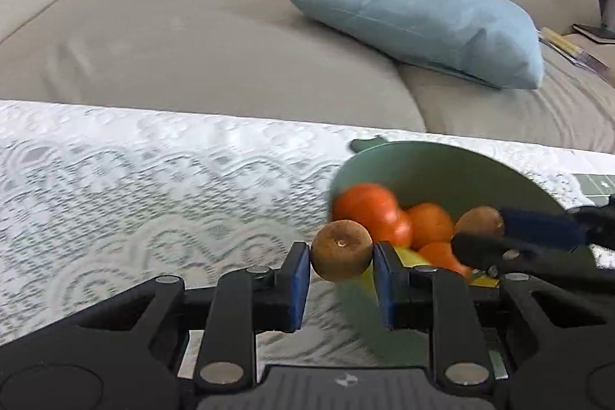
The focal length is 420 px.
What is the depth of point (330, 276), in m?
0.15
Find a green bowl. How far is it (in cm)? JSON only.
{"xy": [456, 178], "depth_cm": 34.5}
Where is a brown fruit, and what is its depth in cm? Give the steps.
Pixel: (342, 244)
Opposite edges: (341, 220), (341, 280)
Size in pixels = 280 - 220 = 60 px
Actual size ≈ 2.2 cm
Distance from the camera = focal length × actual size / size in pixels = 420 × 2.2 / 60 = 15.4 cm
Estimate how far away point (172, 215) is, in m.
0.32
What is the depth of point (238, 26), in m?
0.66
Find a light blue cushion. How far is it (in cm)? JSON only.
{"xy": [432, 22], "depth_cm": 65.9}
